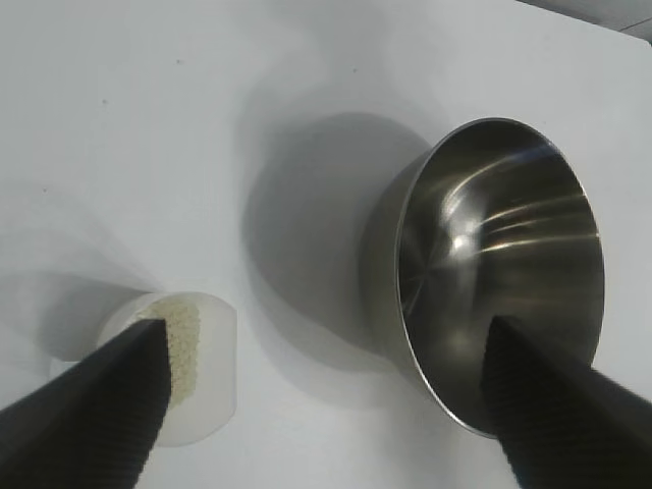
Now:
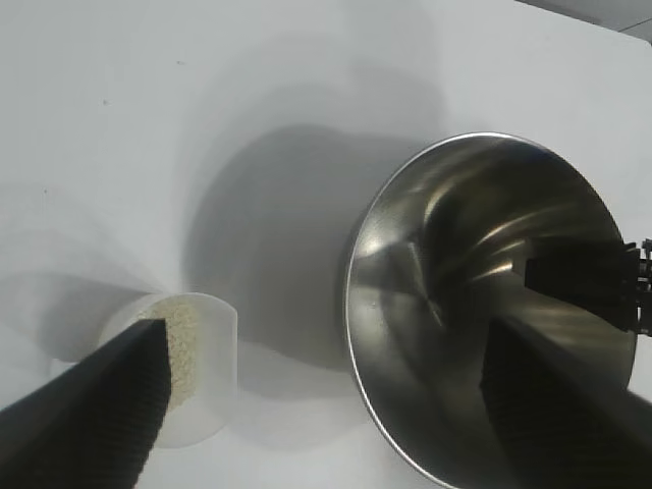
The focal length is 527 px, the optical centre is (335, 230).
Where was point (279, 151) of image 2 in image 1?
[280, 150]
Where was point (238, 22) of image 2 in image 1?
[239, 21]
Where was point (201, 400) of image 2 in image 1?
[201, 399]
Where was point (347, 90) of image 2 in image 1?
[348, 89]
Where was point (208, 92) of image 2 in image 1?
[208, 90]
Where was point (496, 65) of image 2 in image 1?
[497, 64]
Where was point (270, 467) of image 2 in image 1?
[271, 467]
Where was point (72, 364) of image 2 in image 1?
[73, 363]
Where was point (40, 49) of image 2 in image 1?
[39, 47]
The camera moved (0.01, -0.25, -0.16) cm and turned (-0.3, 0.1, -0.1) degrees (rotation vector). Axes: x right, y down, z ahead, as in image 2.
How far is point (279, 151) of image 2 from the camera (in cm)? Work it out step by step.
Match in image 1: (280, 150)
Lens distortion: small
Corrected for the turn = (280, 150) rotated by (0.3, -0.1, 0.1) degrees = (279, 147)
Shift in y = 147 - 151 = -4 px, too small to triangulate
Depth ~ 40.0 cm
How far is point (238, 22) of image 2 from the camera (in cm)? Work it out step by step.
Match in image 1: (239, 21)
Lens distortion: small
Corrected for the turn = (239, 21) rotated by (0.3, -0.1, 0.1) degrees = (238, 18)
Shift in y = 18 - 22 = -4 px, too small to triangulate
Depth ~ 39.1 cm
